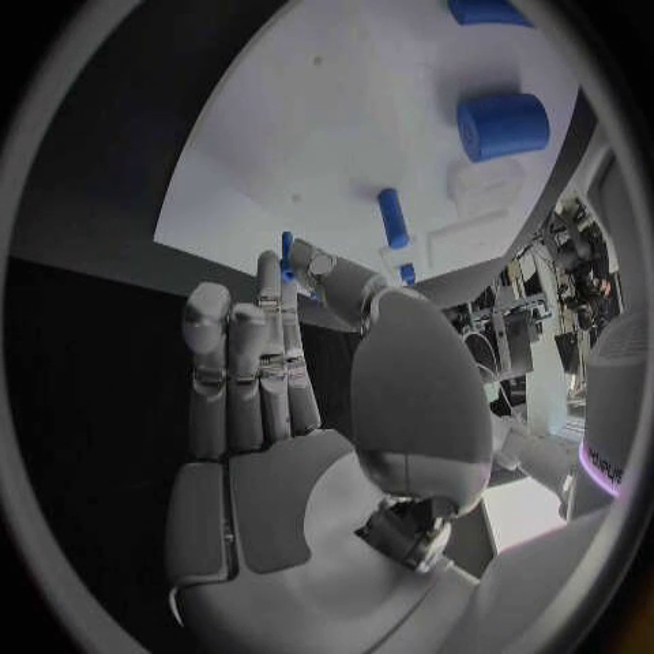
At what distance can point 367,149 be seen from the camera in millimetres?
99

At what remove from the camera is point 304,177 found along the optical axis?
0.116 meters

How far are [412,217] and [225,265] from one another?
8.85 inches

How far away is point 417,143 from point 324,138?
0.218 feet

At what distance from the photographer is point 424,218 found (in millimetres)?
169

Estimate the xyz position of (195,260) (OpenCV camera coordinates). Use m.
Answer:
(-0.155, -0.064, 0.187)

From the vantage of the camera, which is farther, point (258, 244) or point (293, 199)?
point (258, 244)

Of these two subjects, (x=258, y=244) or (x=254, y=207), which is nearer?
(x=254, y=207)

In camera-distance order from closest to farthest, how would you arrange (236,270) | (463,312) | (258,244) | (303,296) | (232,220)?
1. (232,220)
2. (258,244)
3. (236,270)
4. (303,296)
5. (463,312)

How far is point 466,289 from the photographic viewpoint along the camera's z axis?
43.3 centimetres

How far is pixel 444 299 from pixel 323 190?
21.05 inches

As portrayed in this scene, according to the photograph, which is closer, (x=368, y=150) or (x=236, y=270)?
(x=368, y=150)

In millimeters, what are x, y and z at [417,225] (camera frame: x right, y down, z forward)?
(109, -92, 179)

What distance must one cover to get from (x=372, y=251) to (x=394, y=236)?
114 millimetres

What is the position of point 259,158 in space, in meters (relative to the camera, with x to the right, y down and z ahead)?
(-0.040, -0.086, 0.094)

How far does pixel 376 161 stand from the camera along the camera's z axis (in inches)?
4.29

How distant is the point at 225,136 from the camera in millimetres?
74

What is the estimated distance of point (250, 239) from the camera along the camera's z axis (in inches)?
6.85

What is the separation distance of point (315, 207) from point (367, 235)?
7.4cm

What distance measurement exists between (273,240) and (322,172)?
0.287 ft

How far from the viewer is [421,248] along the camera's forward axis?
0.731ft

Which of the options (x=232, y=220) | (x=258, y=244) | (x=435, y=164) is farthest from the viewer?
(x=258, y=244)

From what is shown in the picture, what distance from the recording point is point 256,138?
0.081 m
